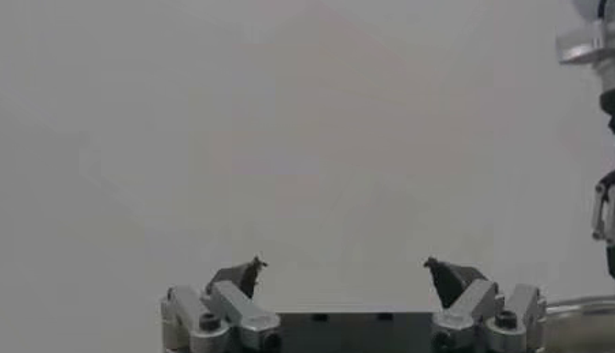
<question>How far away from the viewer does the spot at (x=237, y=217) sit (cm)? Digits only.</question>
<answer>70.0</answer>
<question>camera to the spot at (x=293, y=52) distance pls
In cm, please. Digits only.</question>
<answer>69.8</answer>
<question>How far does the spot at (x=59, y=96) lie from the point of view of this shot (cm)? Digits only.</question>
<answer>69.4</answer>
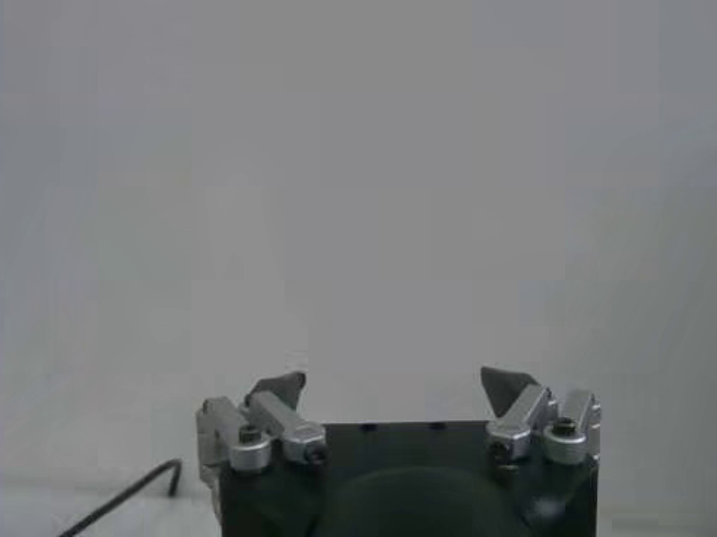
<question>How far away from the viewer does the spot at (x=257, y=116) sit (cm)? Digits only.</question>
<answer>40.4</answer>
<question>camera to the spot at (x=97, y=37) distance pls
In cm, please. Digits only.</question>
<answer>40.6</answer>
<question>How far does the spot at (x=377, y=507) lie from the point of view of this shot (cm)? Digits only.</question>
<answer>12.0</answer>
